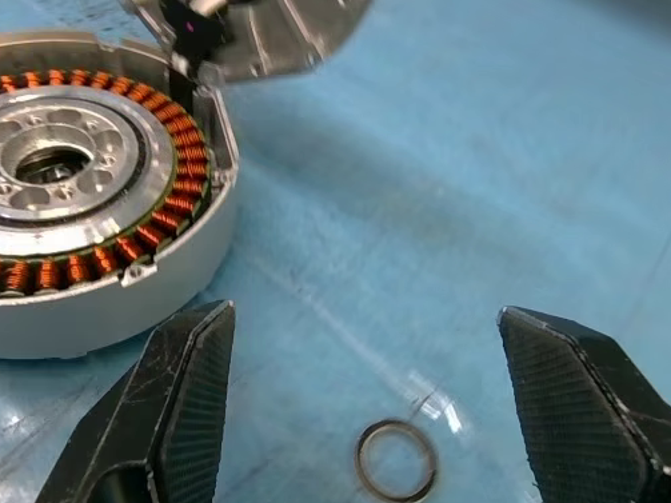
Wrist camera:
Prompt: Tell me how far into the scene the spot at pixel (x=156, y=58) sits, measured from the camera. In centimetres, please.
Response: Around 16.3 cm.

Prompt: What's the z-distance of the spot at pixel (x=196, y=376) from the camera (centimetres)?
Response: Roughly 7.6 cm from the viewpoint.

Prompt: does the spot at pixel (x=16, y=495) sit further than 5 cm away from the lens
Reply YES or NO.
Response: YES.

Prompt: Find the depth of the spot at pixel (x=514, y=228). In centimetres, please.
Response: Roughly 18.8 cm from the viewpoint.

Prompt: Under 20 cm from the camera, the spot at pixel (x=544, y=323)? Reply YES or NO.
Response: YES.

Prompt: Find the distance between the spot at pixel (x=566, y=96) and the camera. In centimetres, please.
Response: 24.8 cm or so.

